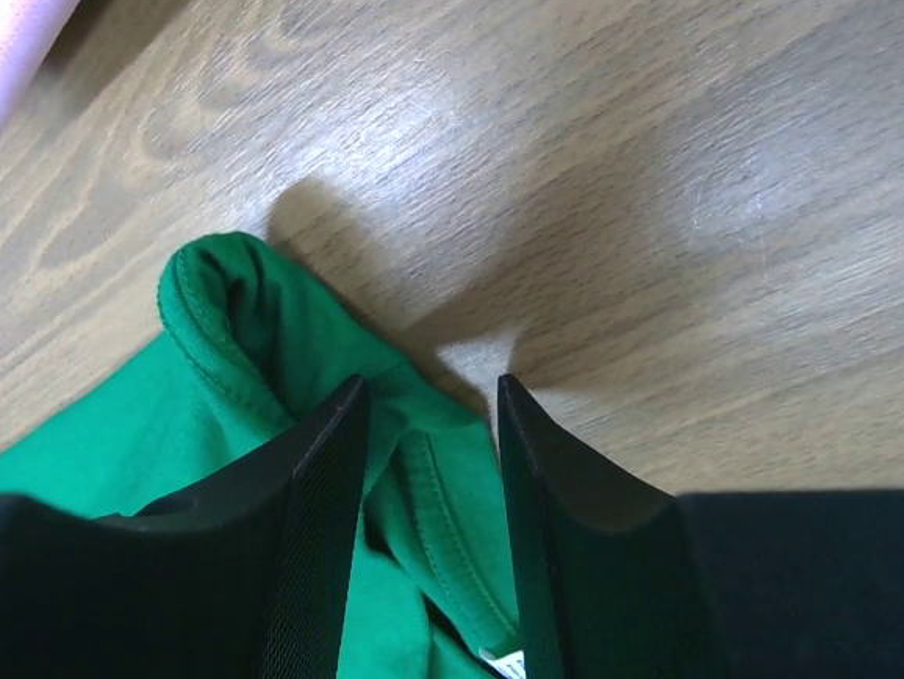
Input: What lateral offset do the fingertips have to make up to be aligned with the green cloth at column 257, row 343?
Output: From here, 1.6 inches left.
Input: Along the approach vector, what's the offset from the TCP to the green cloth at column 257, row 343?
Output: 0.3 inches ahead.
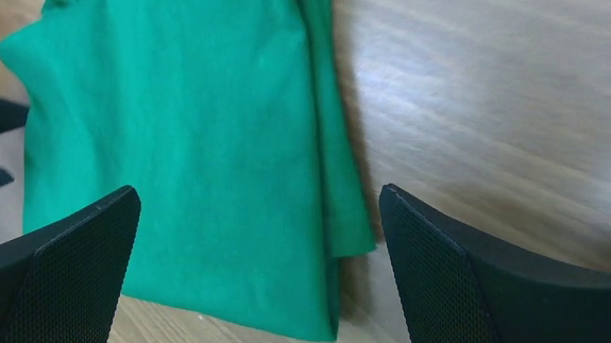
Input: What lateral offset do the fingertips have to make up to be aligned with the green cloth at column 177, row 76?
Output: From here, 1.8 inches left.
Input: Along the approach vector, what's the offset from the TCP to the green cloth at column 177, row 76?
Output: 3.5 inches ahead.
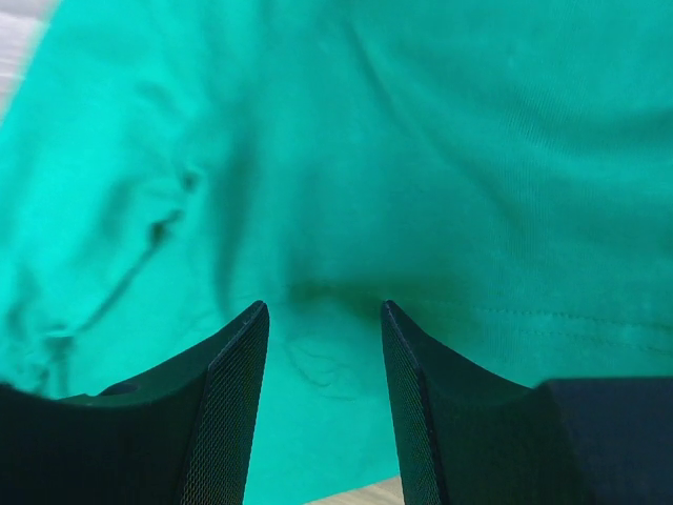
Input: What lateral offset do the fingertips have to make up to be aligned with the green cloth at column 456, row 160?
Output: From here, 1.7 inches right.
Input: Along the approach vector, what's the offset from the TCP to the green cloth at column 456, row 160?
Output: 1.1 inches ahead.
